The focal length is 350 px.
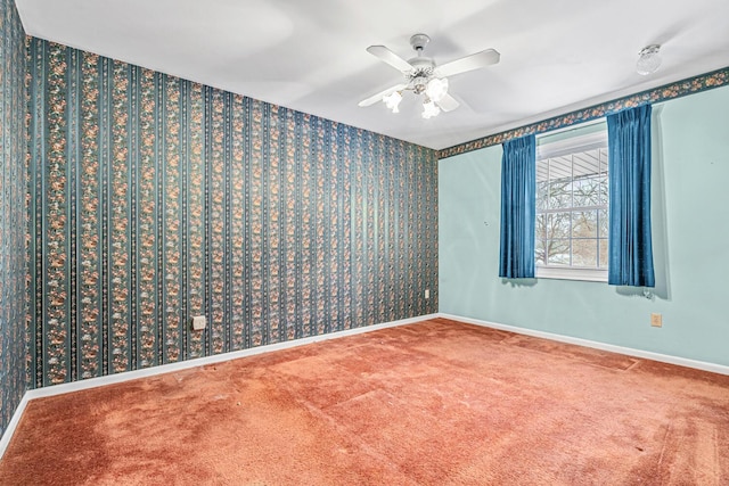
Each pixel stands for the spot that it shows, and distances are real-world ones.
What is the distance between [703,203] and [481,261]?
2.16 meters

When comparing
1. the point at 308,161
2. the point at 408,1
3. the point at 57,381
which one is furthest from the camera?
the point at 308,161

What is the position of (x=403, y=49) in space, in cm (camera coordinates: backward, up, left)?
(-245, 137, -28)

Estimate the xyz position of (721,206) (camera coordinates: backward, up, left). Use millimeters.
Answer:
(-2762, 290, -2841)

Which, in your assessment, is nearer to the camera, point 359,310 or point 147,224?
point 147,224

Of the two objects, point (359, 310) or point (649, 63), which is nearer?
point (649, 63)

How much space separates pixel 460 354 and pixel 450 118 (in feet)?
8.06

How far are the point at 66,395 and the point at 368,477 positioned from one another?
7.19ft

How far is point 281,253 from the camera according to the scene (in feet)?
11.4

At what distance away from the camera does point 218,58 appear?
2.59 m

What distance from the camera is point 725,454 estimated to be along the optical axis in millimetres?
1652

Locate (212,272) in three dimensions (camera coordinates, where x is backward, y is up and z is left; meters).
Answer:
(-3.05, -0.26, 1.34)

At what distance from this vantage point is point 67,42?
2.41m

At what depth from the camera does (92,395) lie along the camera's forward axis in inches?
92.2

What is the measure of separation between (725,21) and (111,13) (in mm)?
3745

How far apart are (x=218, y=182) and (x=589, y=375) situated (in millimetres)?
3461

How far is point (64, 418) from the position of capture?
6.65 ft

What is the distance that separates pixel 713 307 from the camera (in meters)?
2.79

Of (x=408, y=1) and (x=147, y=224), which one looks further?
(x=147, y=224)

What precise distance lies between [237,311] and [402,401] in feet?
5.72

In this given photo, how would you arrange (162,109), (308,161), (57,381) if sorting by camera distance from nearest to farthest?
(57,381) → (162,109) → (308,161)

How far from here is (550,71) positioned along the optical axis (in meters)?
2.76

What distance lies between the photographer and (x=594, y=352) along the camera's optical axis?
10.8 ft
